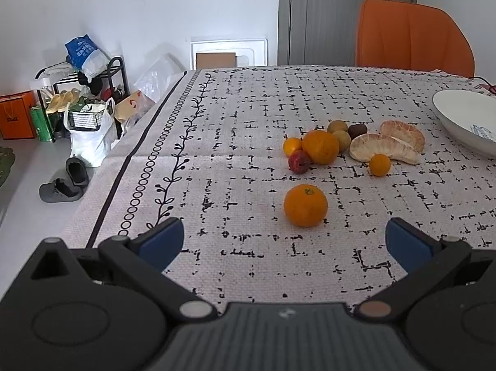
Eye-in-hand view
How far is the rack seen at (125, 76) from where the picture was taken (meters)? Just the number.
1.771

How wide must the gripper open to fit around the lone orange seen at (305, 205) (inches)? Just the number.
1.5

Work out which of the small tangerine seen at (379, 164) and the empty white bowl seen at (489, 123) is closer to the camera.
small tangerine

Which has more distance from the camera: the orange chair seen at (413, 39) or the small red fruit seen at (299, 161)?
orange chair

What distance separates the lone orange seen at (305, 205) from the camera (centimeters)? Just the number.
25.4

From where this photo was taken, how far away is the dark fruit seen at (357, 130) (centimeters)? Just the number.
38.7

